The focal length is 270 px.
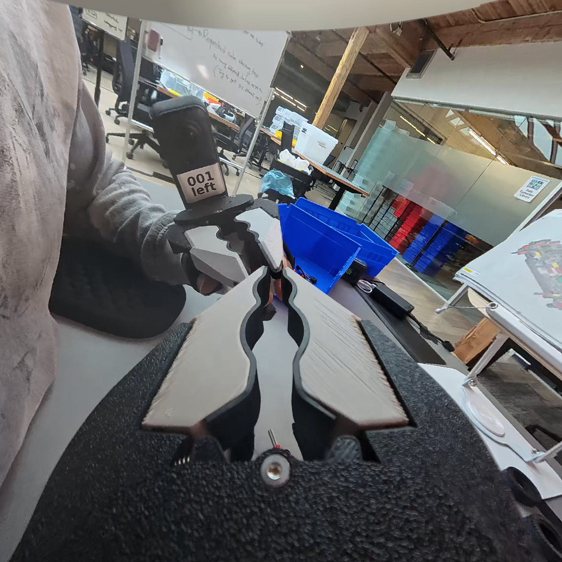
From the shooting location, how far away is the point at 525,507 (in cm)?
33.0

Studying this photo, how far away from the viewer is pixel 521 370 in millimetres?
2953

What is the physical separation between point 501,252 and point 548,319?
0.162 metres

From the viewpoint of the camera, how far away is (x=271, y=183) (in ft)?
8.882

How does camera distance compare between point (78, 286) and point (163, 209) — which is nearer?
point (78, 286)

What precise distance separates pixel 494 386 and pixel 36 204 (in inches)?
119.74

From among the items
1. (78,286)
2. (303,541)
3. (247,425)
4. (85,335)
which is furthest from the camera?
(78,286)

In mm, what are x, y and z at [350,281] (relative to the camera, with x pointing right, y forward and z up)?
(182, 720, -4)

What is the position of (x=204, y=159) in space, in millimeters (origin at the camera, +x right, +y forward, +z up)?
(-68, 245, 106)

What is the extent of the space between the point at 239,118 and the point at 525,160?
373.2cm

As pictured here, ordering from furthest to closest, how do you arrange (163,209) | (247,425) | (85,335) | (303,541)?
(163,209)
(85,335)
(247,425)
(303,541)

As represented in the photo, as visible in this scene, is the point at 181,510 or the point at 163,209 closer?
the point at 181,510

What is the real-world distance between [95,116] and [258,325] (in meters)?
0.326

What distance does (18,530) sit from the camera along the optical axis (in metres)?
0.145

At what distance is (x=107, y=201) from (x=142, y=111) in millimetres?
3069

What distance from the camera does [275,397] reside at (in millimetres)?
303

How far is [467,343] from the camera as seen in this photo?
2.388m

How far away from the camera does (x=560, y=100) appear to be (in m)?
3.359

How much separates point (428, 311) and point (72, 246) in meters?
3.513

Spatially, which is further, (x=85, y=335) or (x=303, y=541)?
(x=85, y=335)

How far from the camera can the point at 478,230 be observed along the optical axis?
3.877m

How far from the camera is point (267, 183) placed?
2705 millimetres

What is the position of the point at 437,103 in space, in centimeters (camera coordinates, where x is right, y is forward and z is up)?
(265.7, 483.4, 299.5)
